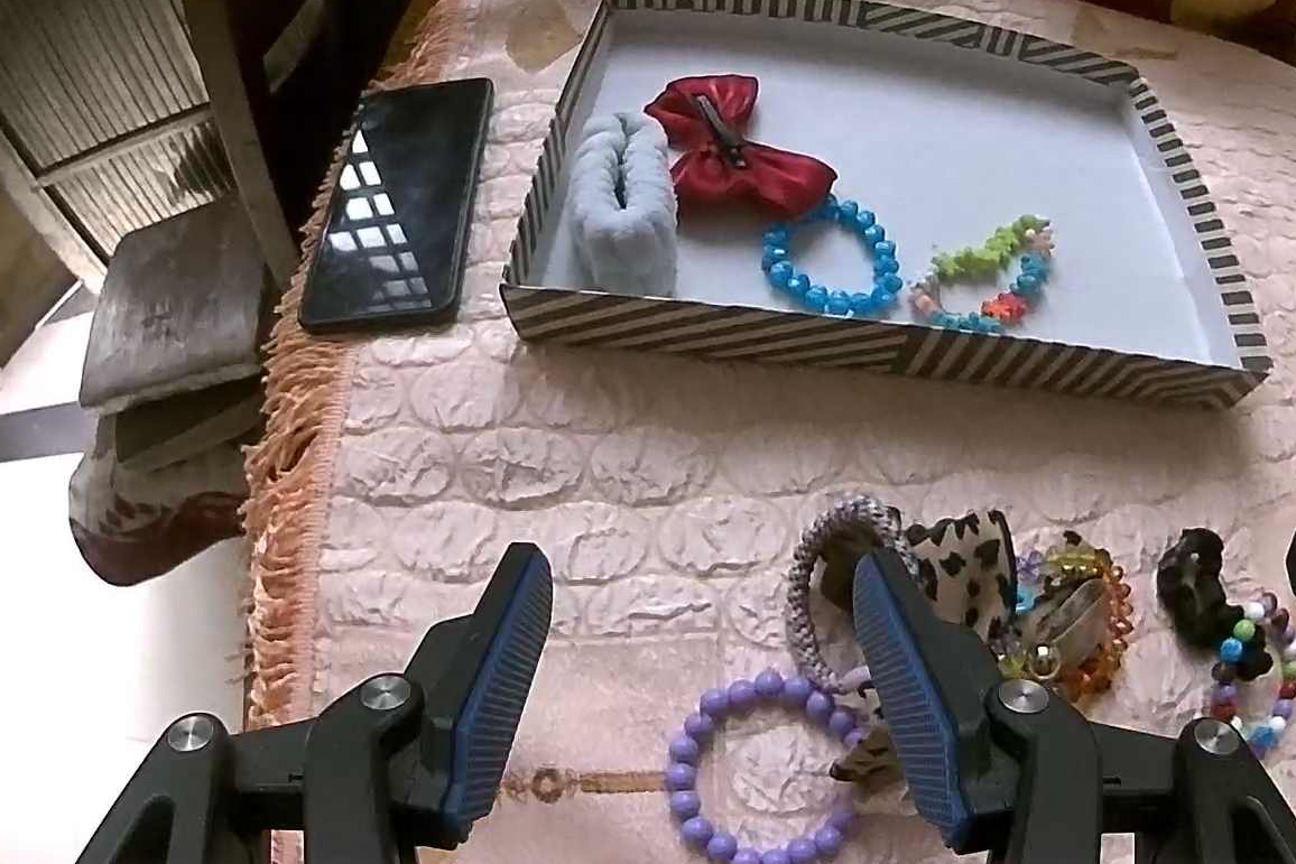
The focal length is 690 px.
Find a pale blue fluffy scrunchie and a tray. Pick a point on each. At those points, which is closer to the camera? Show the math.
Pale blue fluffy scrunchie: at (625, 200), depth: about 24.3 cm
Tray: at (947, 123), depth: about 33.1 cm
Comparison: 24.3 < 33.1
Closer to the camera: pale blue fluffy scrunchie
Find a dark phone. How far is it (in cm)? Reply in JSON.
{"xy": [400, 210], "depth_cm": 28.7}
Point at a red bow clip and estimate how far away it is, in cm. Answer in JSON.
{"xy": [705, 113], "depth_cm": 29.6}
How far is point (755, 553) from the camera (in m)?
0.23
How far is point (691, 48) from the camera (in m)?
0.35
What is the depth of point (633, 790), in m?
0.19
